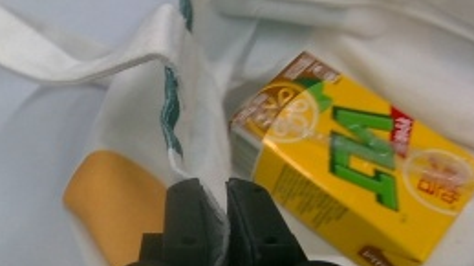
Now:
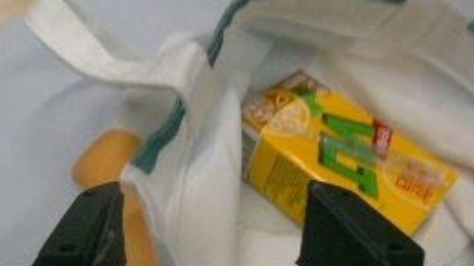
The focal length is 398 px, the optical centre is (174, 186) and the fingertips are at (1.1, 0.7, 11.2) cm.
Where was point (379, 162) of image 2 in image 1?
[398, 162]
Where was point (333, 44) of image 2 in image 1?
[325, 20]
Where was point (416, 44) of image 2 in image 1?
[414, 3]
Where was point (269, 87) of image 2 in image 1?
[269, 80]
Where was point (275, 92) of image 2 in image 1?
[276, 86]
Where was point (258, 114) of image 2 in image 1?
[259, 117]
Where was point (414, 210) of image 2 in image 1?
[439, 218]
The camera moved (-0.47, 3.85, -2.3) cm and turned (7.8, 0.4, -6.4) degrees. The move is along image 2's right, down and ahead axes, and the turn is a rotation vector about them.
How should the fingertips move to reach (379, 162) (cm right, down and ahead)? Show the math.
Same point in image 1: (398, 162)
Lens distortion: small
Corrected for the turn = (398, 162) rotated by (-7.8, -0.4, 6.4) degrees = (394, 241)
Disparity in y = 241 - 162 = 79 px
Pixels from centre = 241 - 186 = 55 px
Depth = (focal length × move down - pixels from centre × move ahead) / disparity = (398 × 3.85 - 55 × (-2.3)) / 79 = (1532.3 - (-126.5)) / 79 = 1658.8 / 79 = 21.0 cm
Right of the camera = (x - centre x) × depth / focal length = (379 - 174) × 21.0 / 398 = 10.8 cm
Down from the camera = (y - centre y) × depth / focal length = (162 - 186) × 21.0 / 398 = -1.3 cm
From the fingertips = (right, down, depth) - fingertips = (10.8, -1.3, 21.0) - (1.1, 0.7, 11.2) = (9.7, -2.0, 9.8) cm
Between the fingers? no
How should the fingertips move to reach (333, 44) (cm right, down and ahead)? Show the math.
Same point in image 1: (325, 20)
Lens distortion: small
Corrected for the turn = (325, 20) rotated by (-7.8, -0.4, 6.4) degrees = (329, 97)
Disparity in y = 97 - 44 = 53 px
Pixels from centre = 97 - 186 = -89 px
Depth = (focal length × move down - pixels from centre × move ahead) / disparity = (398 × 3.85 - (-89) × (-2.3)) / 53 = (1532.3 - 204.7) / 53 = 1327.6 / 53 = 25.0 cm
Right of the camera ≈ 10.1 cm
Down from the camera ≈ -8.9 cm
From the fingertips = (right, down, depth) - fingertips = (10.1, -8.9, 25.0) - (1.1, 0.7, 11.2) = (9.0, -9.6, 13.8) cm
Between the fingers? no
